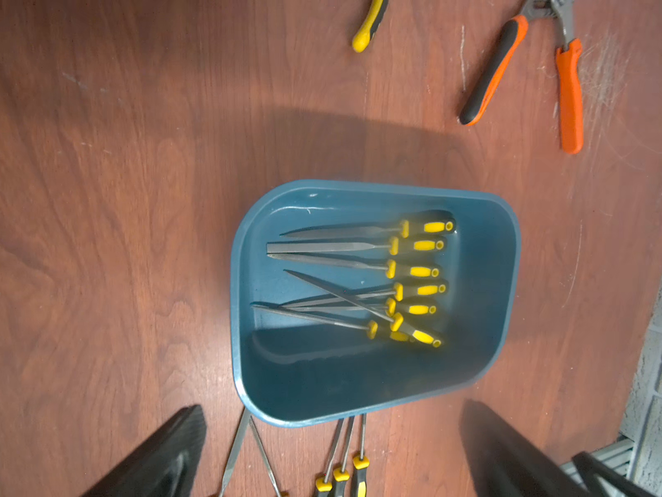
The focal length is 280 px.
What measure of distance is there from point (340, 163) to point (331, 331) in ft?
0.484

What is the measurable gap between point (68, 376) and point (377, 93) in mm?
323

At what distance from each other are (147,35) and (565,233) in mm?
483

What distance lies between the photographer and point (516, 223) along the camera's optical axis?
0.242 metres

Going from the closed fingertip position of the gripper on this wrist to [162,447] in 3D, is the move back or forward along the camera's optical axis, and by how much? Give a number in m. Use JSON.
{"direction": "back", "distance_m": 0.024}

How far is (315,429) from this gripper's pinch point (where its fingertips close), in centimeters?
23.0

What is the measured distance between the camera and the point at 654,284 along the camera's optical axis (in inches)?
18.52

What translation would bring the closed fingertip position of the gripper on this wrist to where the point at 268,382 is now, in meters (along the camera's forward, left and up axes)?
(0.129, 0.051, -0.048)

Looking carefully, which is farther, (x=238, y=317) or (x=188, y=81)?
(x=188, y=81)

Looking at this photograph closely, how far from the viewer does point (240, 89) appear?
214mm

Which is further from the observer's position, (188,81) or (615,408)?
(615,408)

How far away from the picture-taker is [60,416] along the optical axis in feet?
0.684

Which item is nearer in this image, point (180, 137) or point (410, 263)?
point (180, 137)

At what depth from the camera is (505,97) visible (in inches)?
11.73

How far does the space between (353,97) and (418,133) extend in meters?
0.073

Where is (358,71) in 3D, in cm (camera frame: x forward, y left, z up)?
(24.2, -2.4, 14.1)

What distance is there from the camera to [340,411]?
0.695ft

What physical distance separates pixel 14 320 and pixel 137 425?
0.113 metres

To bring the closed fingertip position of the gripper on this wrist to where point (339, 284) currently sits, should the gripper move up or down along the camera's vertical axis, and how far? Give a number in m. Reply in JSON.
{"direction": "up", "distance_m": 0.021}

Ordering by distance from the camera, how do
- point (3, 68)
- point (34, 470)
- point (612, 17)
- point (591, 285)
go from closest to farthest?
point (3, 68) → point (34, 470) → point (612, 17) → point (591, 285)

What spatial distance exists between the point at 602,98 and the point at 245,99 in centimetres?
43.3

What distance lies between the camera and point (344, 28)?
0.761ft

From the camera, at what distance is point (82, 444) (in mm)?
216

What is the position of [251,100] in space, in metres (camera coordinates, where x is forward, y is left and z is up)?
(0.218, 0.061, 0.106)

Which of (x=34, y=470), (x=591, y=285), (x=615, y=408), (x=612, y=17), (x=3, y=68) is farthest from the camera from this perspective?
(x=615, y=408)

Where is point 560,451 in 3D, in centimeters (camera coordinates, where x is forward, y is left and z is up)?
(46.2, -39.4, -32.5)

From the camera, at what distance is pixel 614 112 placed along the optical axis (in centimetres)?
36.0
